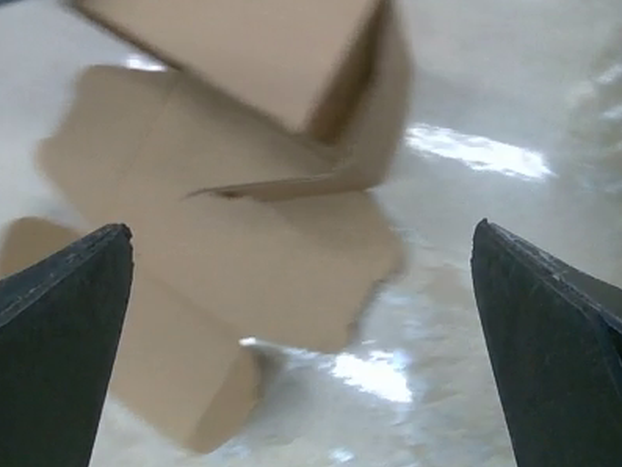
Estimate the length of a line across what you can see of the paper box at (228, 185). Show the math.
True size ≈ 19.6 cm
Edge pixels: (70, 109), (398, 267)
Size in pixels = sqrt((398 - 70)^2 + (267 - 109)^2) = 364 px
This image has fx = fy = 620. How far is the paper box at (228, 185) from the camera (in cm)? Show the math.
Depth = focal length * true size / size in pixels = 620 * 19.6 / 364 = 33.4 cm
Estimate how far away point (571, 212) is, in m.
0.281
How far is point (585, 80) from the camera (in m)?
0.285
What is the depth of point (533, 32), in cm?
29.2
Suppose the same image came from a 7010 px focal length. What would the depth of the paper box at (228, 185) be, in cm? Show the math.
Depth = focal length * true size / size in pixels = 7010 * 19.6 / 364 = 377.5 cm
